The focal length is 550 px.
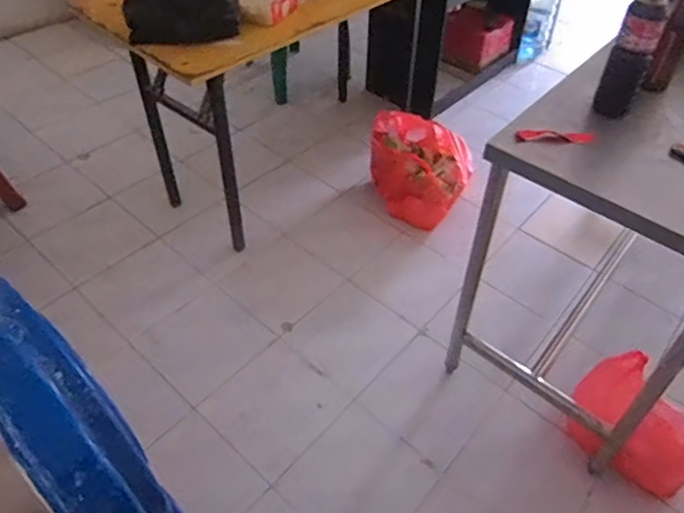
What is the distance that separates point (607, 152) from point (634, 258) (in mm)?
1278

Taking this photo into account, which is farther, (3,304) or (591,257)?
(591,257)

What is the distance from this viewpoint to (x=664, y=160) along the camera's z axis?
0.997 m

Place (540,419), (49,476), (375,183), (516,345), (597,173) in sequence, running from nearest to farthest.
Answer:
(49,476), (597,173), (540,419), (516,345), (375,183)

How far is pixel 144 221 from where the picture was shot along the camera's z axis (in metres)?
2.114

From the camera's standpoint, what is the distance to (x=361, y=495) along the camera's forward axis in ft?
4.460

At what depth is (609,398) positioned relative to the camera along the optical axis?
128.1 centimetres

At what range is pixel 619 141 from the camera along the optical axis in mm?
1040

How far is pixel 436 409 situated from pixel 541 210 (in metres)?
0.888

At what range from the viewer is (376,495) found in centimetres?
136.2

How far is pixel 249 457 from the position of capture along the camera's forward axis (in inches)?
54.93

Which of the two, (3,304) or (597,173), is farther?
(597,173)

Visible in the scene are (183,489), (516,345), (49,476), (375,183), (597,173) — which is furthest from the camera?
(375,183)

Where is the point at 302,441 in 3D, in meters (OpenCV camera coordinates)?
(-0.096, 0.461, 1.448)

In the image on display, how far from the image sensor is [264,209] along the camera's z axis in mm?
2115

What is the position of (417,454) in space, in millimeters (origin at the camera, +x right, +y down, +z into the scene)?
(190, 488, 1412)

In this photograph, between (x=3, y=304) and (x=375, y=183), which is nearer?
(x=3, y=304)

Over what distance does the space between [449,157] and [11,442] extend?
1.778 metres

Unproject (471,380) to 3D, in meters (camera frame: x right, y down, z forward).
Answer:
(0.353, 0.332, 1.508)

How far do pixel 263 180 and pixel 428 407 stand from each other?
44.61 inches

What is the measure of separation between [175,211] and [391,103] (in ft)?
4.050

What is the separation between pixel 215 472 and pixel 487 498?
64.3cm

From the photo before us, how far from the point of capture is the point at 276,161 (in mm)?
2269
